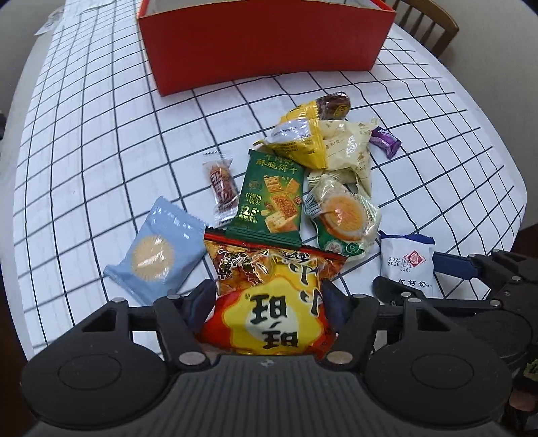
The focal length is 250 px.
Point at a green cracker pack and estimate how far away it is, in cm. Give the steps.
Location: (272, 198)
Opposite edges: (240, 192), (302, 201)
Apparent size = sqrt((302 - 240)^2 + (201 - 192)^2) = 63 px
Real size: about 4.8 cm
Depth = focal length * real size / apparent size = 250 * 4.8 / 63 = 19.0 cm
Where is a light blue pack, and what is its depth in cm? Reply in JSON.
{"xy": [157, 252], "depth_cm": 17.9}
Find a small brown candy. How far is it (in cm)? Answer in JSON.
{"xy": [222, 185], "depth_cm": 21.0}
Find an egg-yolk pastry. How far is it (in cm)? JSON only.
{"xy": [342, 219], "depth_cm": 18.1}
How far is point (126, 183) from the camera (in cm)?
21.2
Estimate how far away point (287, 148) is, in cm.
20.5
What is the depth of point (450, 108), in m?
0.29
